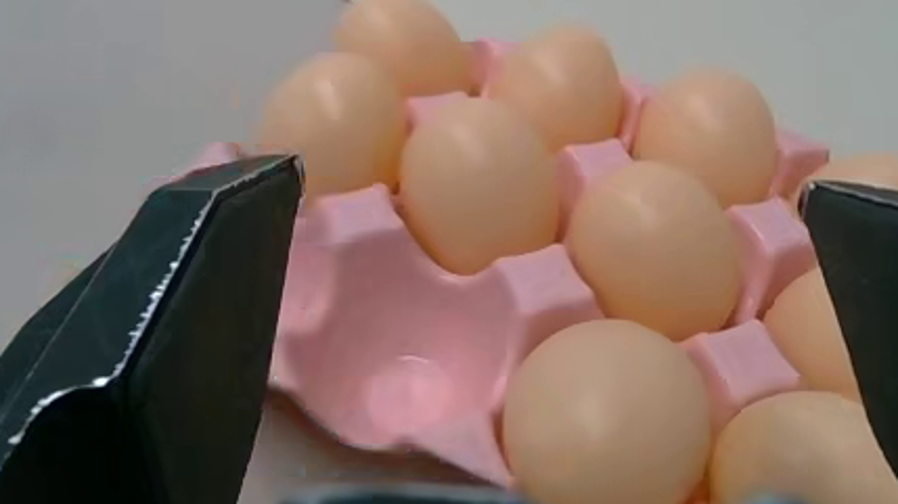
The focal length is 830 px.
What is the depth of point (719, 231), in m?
0.182
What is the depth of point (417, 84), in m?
0.232
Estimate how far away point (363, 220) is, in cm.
18.8
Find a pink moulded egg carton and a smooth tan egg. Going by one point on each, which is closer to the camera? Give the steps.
Pink moulded egg carton: at (396, 350), depth ≈ 18.6 cm
Smooth tan egg: at (605, 415), depth ≈ 14.4 cm
Compare the depths: 14.4 < 18.6
Answer: smooth tan egg
